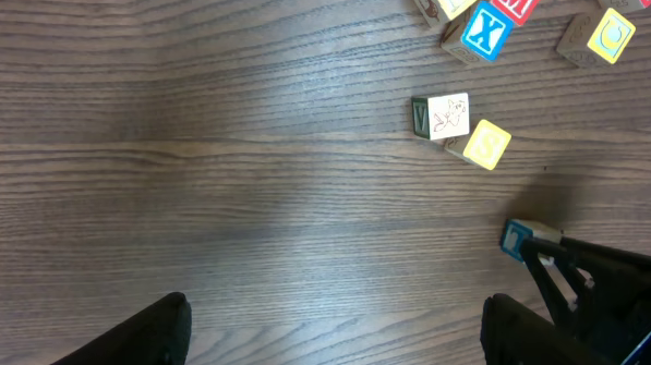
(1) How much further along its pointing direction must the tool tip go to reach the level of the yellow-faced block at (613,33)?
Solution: ~20.6 centimeters
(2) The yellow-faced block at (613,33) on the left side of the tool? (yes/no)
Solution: No
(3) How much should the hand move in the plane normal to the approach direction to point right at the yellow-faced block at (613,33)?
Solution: Right by 20.3 centimeters, up by 6.1 centimeters
